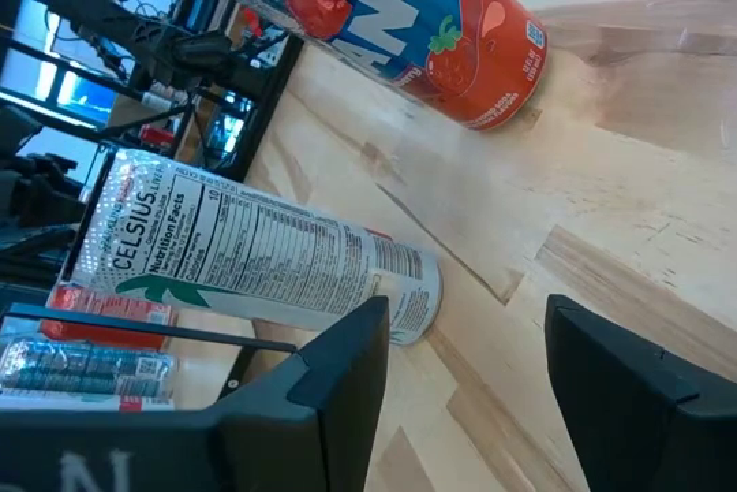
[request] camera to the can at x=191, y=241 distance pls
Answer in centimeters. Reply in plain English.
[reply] Around 16 cm.
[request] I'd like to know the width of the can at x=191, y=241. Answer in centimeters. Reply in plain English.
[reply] I'd put it at 5 cm.
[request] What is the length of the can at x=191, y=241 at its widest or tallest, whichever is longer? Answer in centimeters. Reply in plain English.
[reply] 15 cm, roughly.
